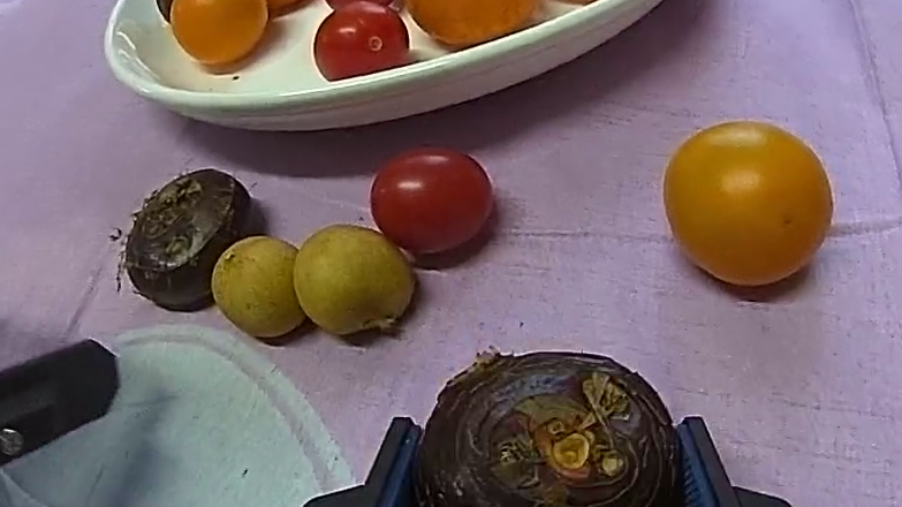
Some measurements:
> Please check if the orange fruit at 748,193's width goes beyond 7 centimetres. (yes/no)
No
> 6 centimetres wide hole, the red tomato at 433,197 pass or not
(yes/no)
Yes
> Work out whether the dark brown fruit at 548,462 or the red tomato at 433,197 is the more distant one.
The red tomato
